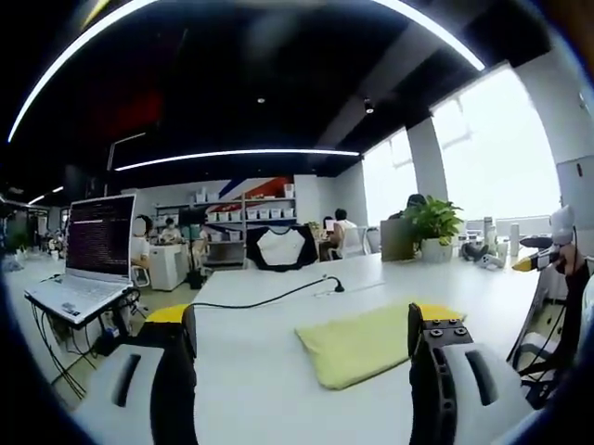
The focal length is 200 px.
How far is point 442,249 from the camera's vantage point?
2.838ft

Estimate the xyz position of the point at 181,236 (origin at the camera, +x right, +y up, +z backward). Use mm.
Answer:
(-2765, -380, -3769)

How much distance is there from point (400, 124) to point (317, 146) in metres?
1.956

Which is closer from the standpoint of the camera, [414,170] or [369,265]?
[369,265]

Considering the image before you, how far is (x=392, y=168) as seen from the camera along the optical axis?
11.749 ft

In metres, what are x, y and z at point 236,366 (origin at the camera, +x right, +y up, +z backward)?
(-0.123, -0.266, -0.263)

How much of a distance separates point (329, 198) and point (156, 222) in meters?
5.337

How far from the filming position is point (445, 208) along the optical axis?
870 millimetres

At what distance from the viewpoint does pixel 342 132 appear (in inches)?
140.09

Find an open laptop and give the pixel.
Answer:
[87, 255]

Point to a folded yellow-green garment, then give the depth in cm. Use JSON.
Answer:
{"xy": [370, 342], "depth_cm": 31.8}

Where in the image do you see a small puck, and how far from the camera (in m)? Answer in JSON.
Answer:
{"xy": [339, 287], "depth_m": 0.670}

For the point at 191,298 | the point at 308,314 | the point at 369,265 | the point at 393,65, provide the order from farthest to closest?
the point at 191,298 > the point at 393,65 > the point at 369,265 > the point at 308,314

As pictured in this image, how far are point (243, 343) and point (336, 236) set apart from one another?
280.1cm

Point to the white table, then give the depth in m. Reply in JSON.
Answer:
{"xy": [260, 372], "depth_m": 0.254}

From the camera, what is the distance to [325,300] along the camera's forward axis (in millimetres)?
599

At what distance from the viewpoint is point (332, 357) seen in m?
0.289

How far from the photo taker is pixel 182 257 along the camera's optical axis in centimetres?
338.0

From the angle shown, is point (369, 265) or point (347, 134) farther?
point (347, 134)

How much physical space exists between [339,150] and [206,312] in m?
4.517

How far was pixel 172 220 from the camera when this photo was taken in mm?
3883
